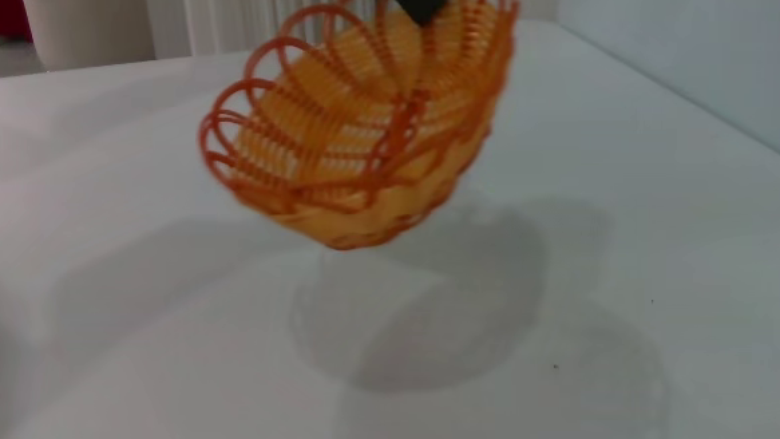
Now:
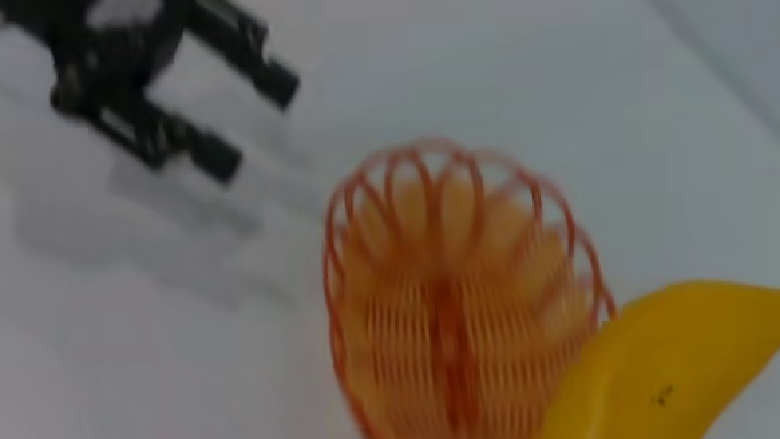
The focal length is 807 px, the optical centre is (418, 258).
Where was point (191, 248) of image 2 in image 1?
[247, 273]
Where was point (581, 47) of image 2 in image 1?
[600, 128]
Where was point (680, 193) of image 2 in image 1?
[696, 216]
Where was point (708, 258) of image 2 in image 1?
[725, 259]
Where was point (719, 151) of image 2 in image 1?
[734, 186]
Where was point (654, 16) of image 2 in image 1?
[669, 103]
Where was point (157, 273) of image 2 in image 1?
[217, 290]
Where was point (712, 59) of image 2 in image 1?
[726, 126]
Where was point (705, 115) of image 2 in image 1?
[720, 163]
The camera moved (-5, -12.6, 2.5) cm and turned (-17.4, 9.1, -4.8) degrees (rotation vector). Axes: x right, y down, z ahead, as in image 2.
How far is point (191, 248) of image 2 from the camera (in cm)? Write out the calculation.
Same point in image 1: (247, 273)
Lens distortion: small
Corrected for the turn = (247, 273) rotated by (17.4, -9.1, 4.8) degrees = (105, -6)
Shift in y = -6 - 248 = -254 px
Pixels from centre = -6 - 258 = -264 px
Depth = (focal length · move down - pixels from centre · move ahead) / shift = (807 · (-12.6) - (-264) · 2.5) / (-254) = (-10168.2 - (-660)) / (-254) = -9508.2 / (-254) = 37.4 cm
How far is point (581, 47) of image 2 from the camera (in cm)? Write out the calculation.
Same point in image 1: (600, 128)
Lens distortion: small
Corrected for the turn = (600, 128) rotated by (17.4, -9.1, 4.8) degrees = (501, -126)
Shift in y = -126 - 47 = -173 px
Pixels from centre = -126 - 258 = -384 px
Depth = (focal length · move down - pixels from centre · move ahead) / shift = (807 · (-12.6) - (-384) · 2.5) / (-173) = (-10168.2 - (-960)) / (-173) = -9208.2 / (-173) = 53.2 cm
